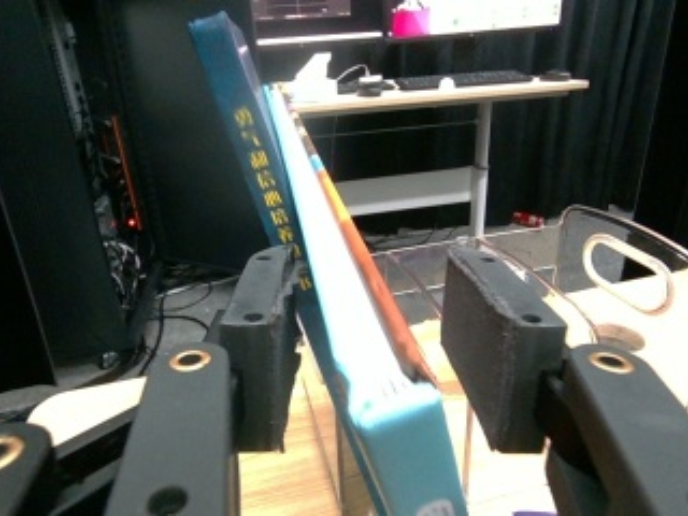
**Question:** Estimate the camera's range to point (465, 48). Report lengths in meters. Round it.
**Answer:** 1.9 m.

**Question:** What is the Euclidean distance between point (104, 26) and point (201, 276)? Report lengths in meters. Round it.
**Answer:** approx 1.0 m

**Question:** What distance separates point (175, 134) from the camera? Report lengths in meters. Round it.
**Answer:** About 1.7 m from the camera.

